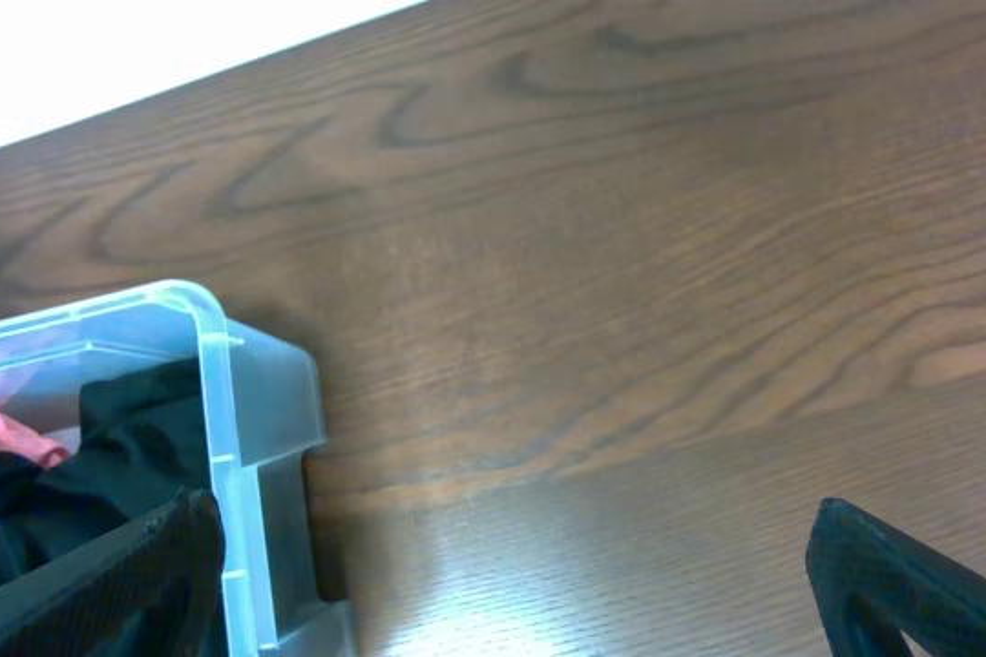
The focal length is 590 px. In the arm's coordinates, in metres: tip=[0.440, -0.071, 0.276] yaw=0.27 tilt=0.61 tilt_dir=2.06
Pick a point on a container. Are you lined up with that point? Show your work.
Container: pixel (15, 364)
Where the gripper would land if lowered straight down: (584, 455)
Offset right in the picture ≈ -0.296 m
Offset up in the picture ≈ 0.047 m
Picture right, in the arm's axes = (cos(yaw), sin(yaw)) = (cos(0.27), sin(0.27)) = (0.964, 0.267)
Picture up, in the arm's axes = (-sin(yaw), cos(yaw)) = (-0.267, 0.964)
Move = offset right × picture right + offset up × picture up = -0.296 × (0.964, 0.267) + 0.047 × (-0.267, 0.964) = (-0.298, -0.034) m
Target = tip + move = (0.440, -0.071) + (-0.298, -0.034) = (0.142, -0.105) m
Distance to move = √((-0.298)² + (-0.034)²) = 0.300 m
Lined up (within 0.02 m)? 0.300 ≥ 0.02, so no
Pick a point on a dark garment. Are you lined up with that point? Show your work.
Dark garment: pixel (22, 511)
Where the gripper would land if lowered straight down: (584, 455)
Offset right in the picture ≈ -0.353 m
Offset up in the picture ≈ -0.040 m
Picture right, in the arm's axes = (cos(yaw), sin(yaw)) = (cos(0.27), sin(0.27)) = (0.964, 0.267)
Picture up, in the arm's axes = (-sin(yaw), cos(yaw)) = (-0.267, 0.964)
Move = offset right × picture right + offset up × picture up = -0.353 × (0.964, 0.267) + (-0.040) × (-0.267, 0.964) = (-0.330, -0.133) m
Target = tip + move = (0.440, -0.071) + (-0.330, -0.133) = (0.110, -0.204) m
Distance to move = √((-0.330)² + (-0.133)²) = 0.356 m
Lined up (within 0.02 m)? 0.356 ≥ 0.02, so no
